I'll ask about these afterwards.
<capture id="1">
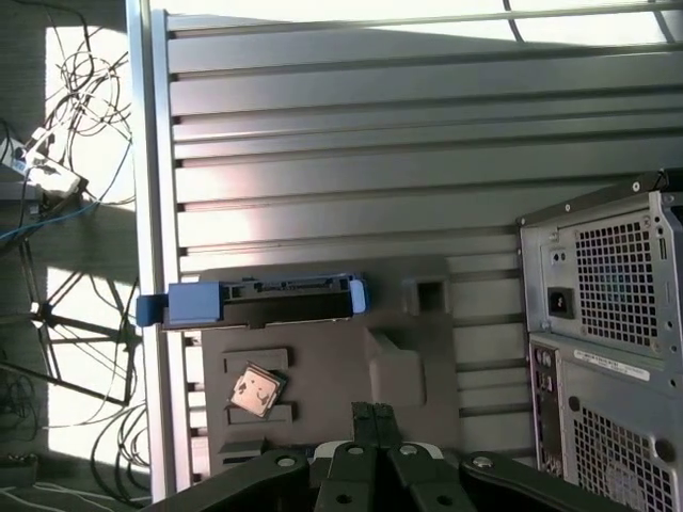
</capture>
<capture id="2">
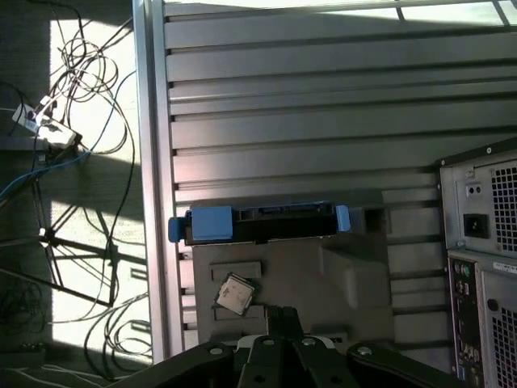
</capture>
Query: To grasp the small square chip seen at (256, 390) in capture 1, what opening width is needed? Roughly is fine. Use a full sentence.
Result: The small square chip seen at (256, 390) in capture 1 has a width of 4 cm.
